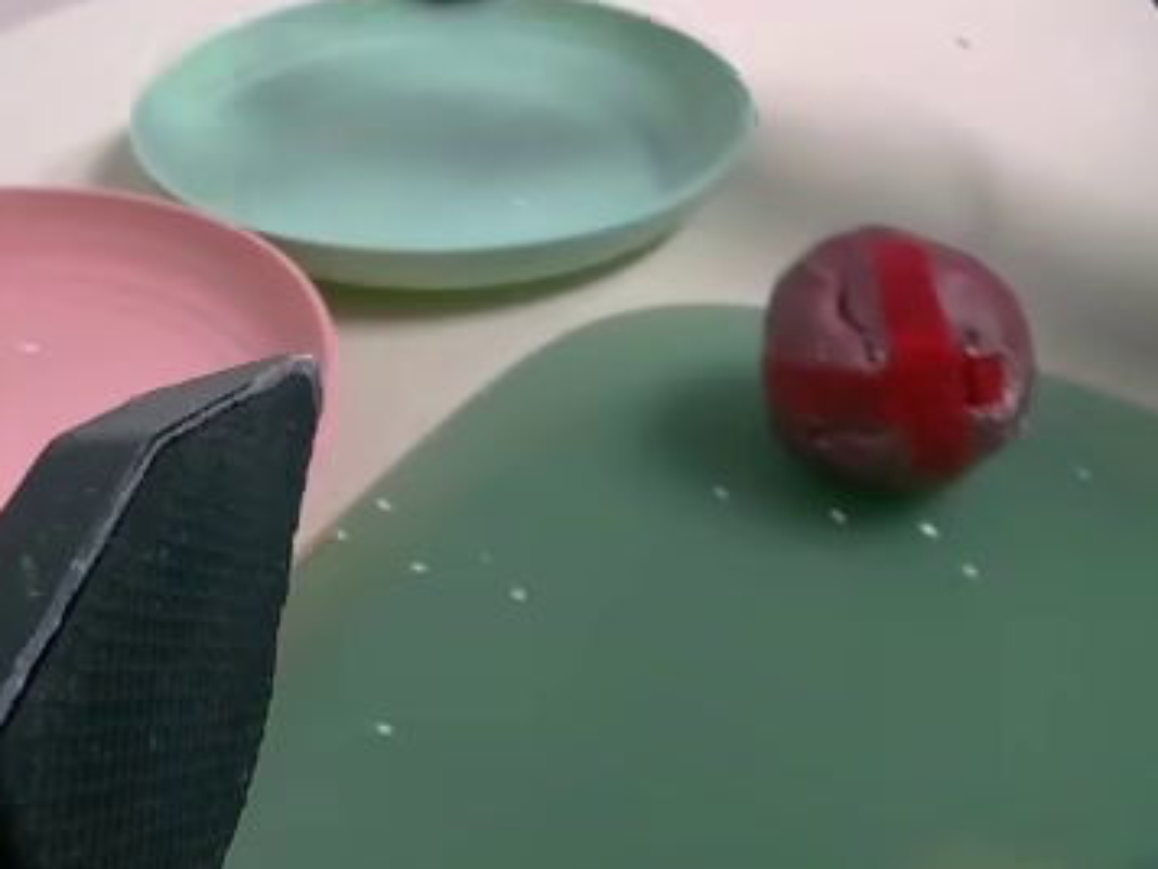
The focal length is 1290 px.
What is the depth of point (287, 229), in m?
0.371
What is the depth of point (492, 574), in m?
0.263
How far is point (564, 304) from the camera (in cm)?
35.4
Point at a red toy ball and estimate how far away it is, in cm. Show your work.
Pixel: (899, 346)
Edge pixels: (767, 319), (1027, 405)
Apparent span = sqrt((1027 - 767)^2 + (405 - 319)^2) = 274 px
True span ≈ 5.6 cm
Distance from the camera = focal length * true span / apparent span = 1290 * 5.6 / 274 = 26.4 cm
